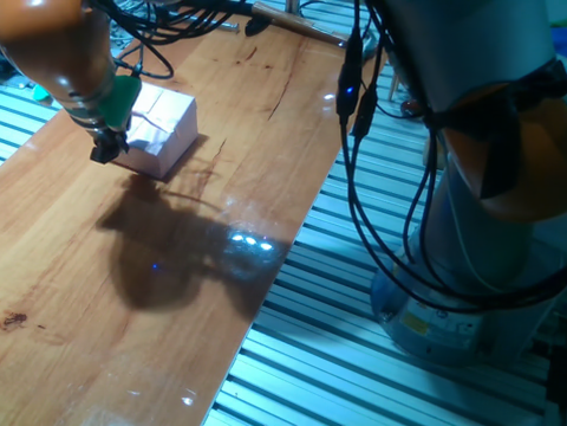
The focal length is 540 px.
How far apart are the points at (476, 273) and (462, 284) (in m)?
0.02
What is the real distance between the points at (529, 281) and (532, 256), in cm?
3.5
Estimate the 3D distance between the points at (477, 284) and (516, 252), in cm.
5.8
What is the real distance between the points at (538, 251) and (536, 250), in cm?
0.3
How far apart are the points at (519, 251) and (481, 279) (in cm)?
5.5
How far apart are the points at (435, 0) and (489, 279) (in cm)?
35.5
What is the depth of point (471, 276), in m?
0.66
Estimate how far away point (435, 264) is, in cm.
68.1
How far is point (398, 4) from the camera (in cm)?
47.8
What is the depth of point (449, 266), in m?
0.67
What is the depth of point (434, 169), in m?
0.71
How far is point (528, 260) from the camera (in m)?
0.65
